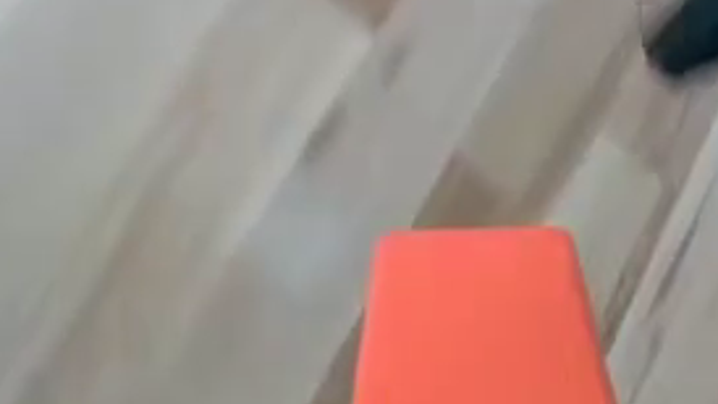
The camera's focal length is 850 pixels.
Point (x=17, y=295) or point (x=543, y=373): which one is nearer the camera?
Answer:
Point (x=543, y=373) sits closer.
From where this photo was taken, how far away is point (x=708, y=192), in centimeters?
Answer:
The camera is 33.8 cm from point (x=708, y=192).
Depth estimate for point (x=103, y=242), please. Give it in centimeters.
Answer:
Point (x=103, y=242) sits about 25.0 cm away.
